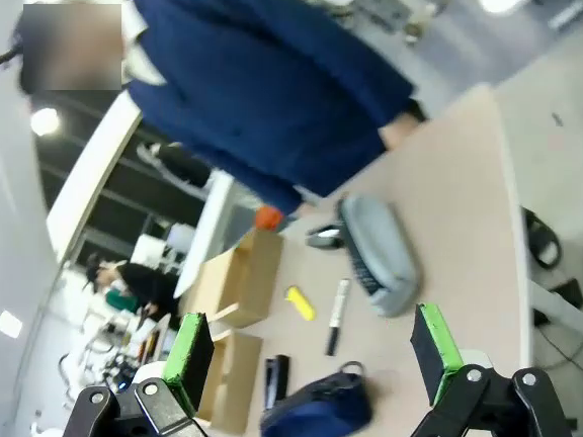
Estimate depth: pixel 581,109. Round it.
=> 1.11 m
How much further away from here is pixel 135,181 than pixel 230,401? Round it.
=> 5.25 m
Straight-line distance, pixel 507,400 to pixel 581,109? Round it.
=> 1.59 m
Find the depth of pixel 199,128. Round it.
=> 0.80 m
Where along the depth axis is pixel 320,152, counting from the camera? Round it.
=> 0.81 m
